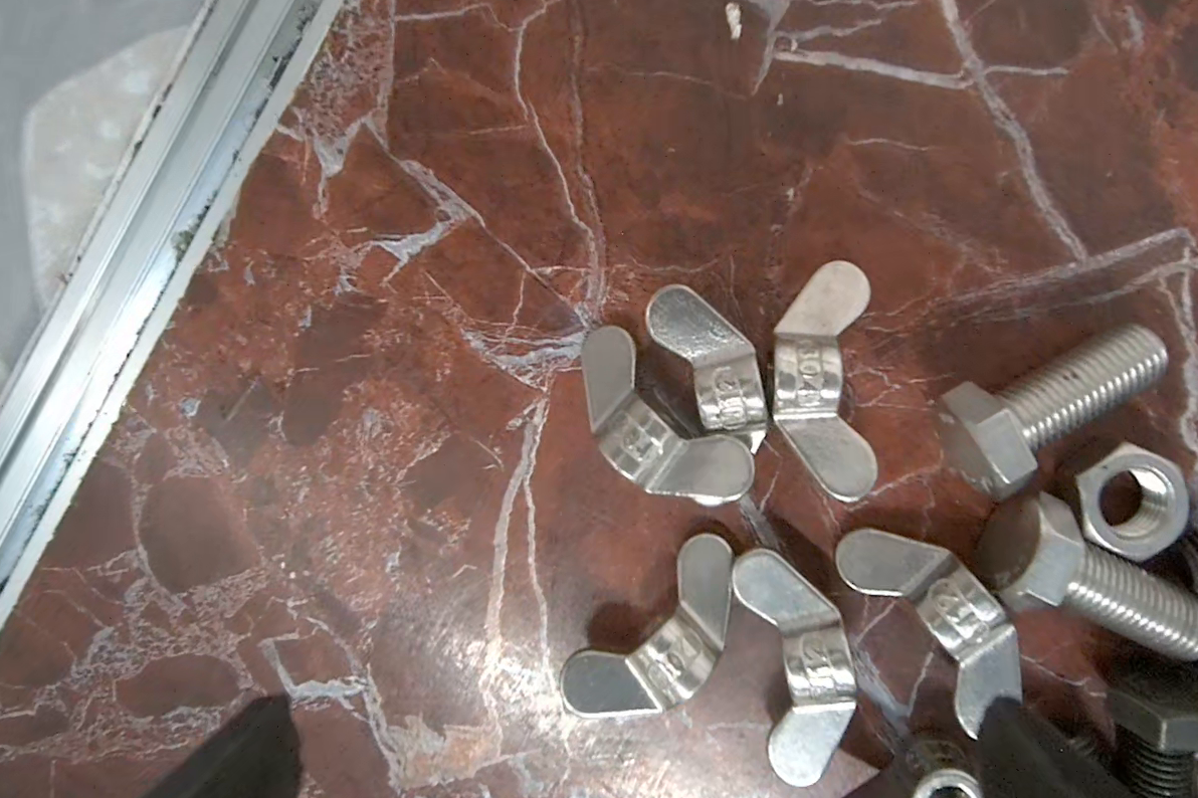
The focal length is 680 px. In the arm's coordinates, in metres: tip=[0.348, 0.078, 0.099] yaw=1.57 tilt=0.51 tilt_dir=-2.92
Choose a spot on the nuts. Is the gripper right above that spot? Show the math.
Nuts: pixel (1089, 503)
Where the gripper would land: (675, 572)
Error right in the picture: about 0.099 m
Error up in the picture: about 0.019 m
Picture right, in the arm's axes = (cos(yaw), sin(yaw)) = (cos(1.57), sin(1.57)) = (0.001, 1.000)
Picture up, in the arm's axes = (-sin(yaw), cos(yaw)) = (-1.000, 0.001)
Move = error right * picture right + error up * picture up = 0.099 * (0.001, 1.000) + 0.019 * (-1.000, 0.001) = (-0.019, 0.099) m
Goal = tip + move = (0.348, 0.078) + (-0.019, 0.099) = (0.329, 0.177) m
Length of the move = sqrt((-0.019)^2 + 0.099^2) = 0.101 m
Lined up (within 0.02 m)? 0.101 >= 0.02, so no
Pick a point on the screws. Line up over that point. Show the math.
Screws: pixel (1122, 601)
Where the gripper would land: (675, 572)
Error right in the picture: about 0.103 m
Error up in the picture: about -0.001 m
Picture right, in the arm's axes = (cos(yaw), sin(yaw)) = (cos(1.57), sin(1.57)) = (0.001, 1.000)
Picture up, in the arm's axes = (-sin(yaw), cos(yaw)) = (-1.000, 0.001)
Move = error right * picture right + error up * picture up = 0.103 * (0.001, 1.000) + (-0.001) * (-1.000, 0.001) = (0.001, 0.103) m
Goal = tip + move = (0.348, 0.078) + (0.001, 0.103) = (0.349, 0.181) m
Length of the move = sqrt(0.001^2 + 0.103^2) = 0.103 m
Lined up to begin with (within 0.02 m)? 0.103 >= 0.02, so no
